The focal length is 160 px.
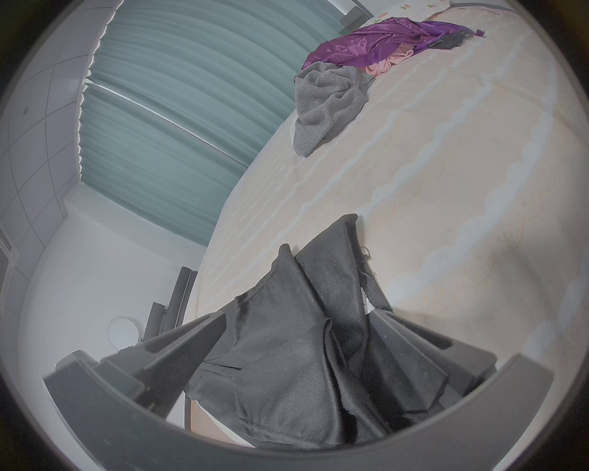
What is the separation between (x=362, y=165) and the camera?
6.53 inches

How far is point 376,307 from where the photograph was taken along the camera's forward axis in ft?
0.316

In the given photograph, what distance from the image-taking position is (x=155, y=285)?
1.730 metres

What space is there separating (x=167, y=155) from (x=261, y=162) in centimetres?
140.9

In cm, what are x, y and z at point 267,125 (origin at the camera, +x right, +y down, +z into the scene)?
(-23.7, -100.2, 126.3)

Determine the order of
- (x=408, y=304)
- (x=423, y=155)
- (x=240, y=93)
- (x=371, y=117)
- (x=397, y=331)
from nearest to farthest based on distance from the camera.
(x=397, y=331) < (x=408, y=304) < (x=423, y=155) < (x=371, y=117) < (x=240, y=93)

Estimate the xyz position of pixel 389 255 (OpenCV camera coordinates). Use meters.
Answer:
(0.070, 0.015, 0.106)

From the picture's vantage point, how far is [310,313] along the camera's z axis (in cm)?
12.3

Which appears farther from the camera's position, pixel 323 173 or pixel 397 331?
pixel 323 173

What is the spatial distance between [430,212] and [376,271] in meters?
0.059

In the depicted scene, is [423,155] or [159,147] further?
[159,147]

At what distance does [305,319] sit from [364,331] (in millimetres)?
52

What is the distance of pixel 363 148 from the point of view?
174mm

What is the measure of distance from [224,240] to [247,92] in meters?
1.299

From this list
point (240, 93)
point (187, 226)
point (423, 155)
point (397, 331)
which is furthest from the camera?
point (187, 226)

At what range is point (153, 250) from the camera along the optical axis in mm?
1824

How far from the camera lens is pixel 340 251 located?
4.87 inches

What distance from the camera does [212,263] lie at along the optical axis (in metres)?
0.629

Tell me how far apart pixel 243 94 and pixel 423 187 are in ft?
5.197

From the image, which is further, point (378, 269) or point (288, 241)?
point (288, 241)

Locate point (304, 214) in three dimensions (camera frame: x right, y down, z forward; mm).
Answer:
(15, -30, 219)

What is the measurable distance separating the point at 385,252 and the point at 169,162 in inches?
82.71

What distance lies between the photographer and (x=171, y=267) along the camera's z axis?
6.627ft
